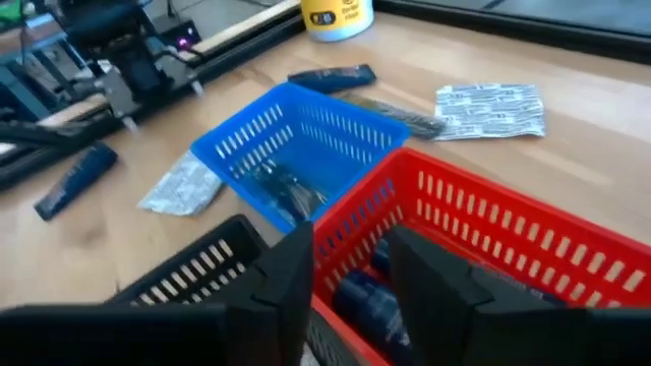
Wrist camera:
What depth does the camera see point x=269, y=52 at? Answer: about 529 millimetres
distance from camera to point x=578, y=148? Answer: about 252 millimetres
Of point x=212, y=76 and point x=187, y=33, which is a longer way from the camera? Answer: point x=187, y=33
